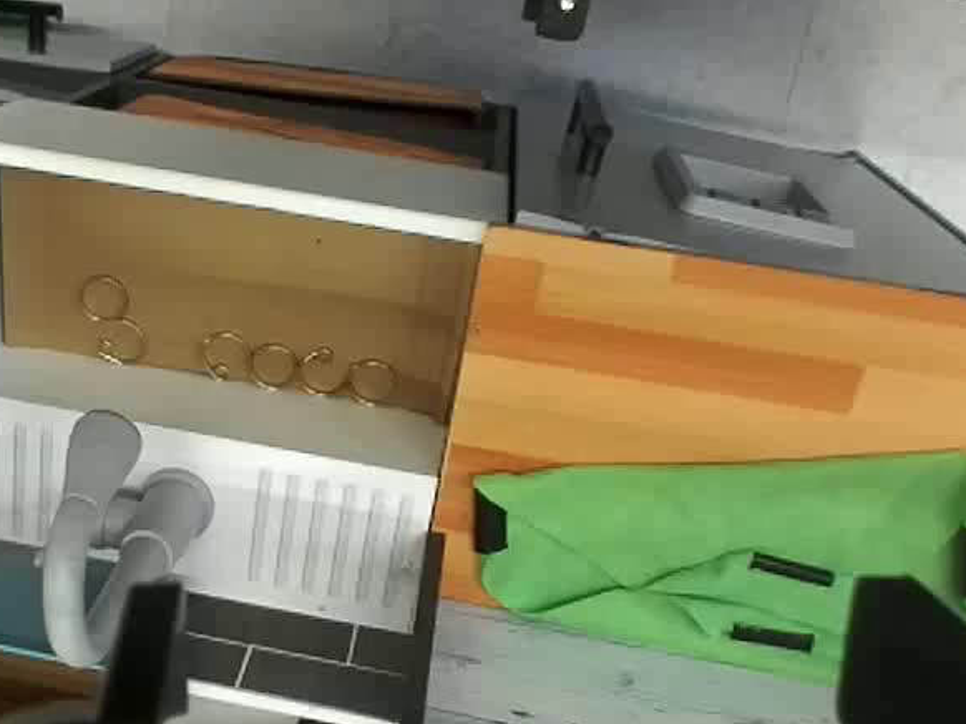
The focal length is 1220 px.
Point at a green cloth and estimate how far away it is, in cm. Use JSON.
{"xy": [643, 552], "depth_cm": 75.4}
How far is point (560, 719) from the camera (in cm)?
73.9
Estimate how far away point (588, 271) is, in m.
0.692
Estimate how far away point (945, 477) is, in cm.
70.4
